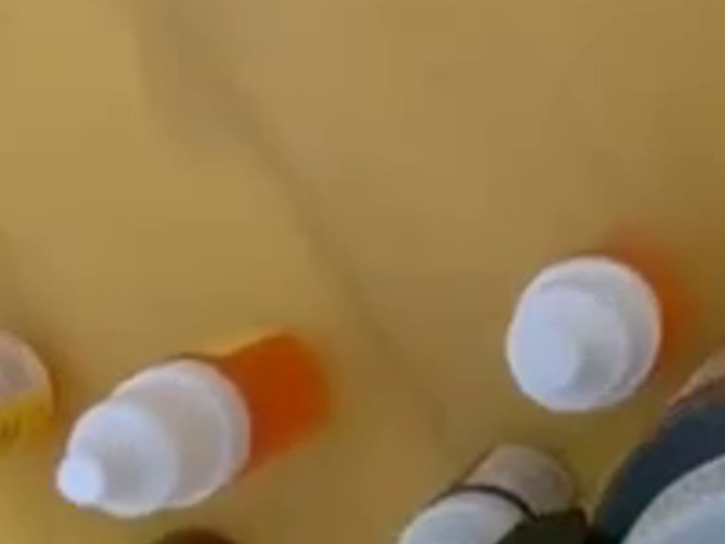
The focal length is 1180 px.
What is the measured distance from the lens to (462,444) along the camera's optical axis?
0.577 feet

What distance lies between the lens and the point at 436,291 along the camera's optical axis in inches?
6.88

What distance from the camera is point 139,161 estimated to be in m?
0.190

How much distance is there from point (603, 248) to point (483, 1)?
39 millimetres

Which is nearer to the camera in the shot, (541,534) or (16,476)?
(541,534)

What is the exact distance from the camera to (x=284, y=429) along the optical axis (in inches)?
6.71

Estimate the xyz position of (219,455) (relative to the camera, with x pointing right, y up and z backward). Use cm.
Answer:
(-1.7, -2.3, -15.3)

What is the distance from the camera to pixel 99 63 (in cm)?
19.1

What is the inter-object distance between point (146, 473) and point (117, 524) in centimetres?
5.6

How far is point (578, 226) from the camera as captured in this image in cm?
16.6

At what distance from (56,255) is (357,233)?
49 mm

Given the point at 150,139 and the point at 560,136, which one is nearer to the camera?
the point at 560,136

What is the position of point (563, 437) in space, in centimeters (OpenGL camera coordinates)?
(2.9, -2.4, -17.0)

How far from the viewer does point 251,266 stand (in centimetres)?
18.5

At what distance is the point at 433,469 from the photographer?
0.583 feet

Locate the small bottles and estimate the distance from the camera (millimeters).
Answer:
[117, 502], 147 millimeters

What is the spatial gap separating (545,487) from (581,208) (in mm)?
40

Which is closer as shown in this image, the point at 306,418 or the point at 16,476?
the point at 306,418
